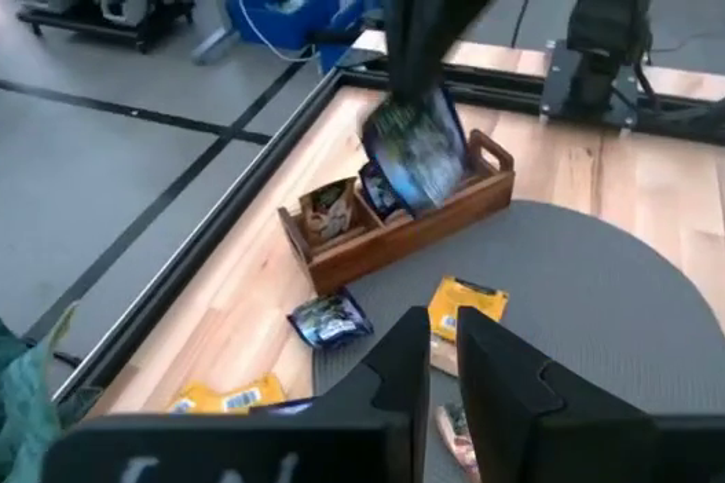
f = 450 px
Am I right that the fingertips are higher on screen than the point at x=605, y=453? Yes
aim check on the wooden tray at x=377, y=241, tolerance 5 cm No
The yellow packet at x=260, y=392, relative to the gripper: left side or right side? left
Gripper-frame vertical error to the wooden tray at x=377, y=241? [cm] down 8.3
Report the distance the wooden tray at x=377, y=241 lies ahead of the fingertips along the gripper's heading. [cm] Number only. 31.5
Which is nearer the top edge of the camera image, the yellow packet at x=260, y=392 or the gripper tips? The gripper tips
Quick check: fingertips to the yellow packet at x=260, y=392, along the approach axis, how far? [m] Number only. 0.216
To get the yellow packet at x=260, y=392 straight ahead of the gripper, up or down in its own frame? down
